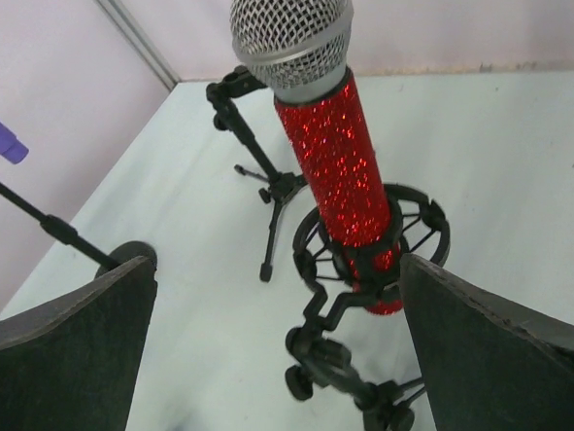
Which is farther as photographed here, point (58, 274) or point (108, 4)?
point (108, 4)

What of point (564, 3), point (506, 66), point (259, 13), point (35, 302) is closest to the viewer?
point (259, 13)

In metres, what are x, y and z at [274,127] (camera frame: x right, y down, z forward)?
(-0.021, -0.140, 0.669)

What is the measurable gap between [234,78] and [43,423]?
0.396 meters

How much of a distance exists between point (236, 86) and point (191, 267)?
262 millimetres

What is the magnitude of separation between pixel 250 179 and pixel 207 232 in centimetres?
10.0

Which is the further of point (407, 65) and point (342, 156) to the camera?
point (407, 65)

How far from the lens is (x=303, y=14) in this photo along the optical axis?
0.506 ft

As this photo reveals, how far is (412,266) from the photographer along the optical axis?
140 millimetres

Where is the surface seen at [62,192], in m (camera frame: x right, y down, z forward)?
(-0.444, -0.046, 0.813)

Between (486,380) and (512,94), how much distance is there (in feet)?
1.645

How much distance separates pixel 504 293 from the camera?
377 mm

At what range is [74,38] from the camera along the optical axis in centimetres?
78.2

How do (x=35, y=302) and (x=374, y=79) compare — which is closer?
(x=374, y=79)

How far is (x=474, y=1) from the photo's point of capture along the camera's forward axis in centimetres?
49.8

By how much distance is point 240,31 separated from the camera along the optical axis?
0.164m

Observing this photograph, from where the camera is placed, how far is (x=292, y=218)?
54.1 cm

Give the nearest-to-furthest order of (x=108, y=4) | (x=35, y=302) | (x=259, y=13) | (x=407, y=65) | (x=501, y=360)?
1. (x=501, y=360)
2. (x=259, y=13)
3. (x=407, y=65)
4. (x=35, y=302)
5. (x=108, y=4)

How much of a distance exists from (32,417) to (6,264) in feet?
2.719

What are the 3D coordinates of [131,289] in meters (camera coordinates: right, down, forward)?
(-0.046, 0.022, 0.123)

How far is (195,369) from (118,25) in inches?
28.01

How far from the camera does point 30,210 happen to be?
1.615 ft

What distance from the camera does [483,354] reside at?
9.2 cm
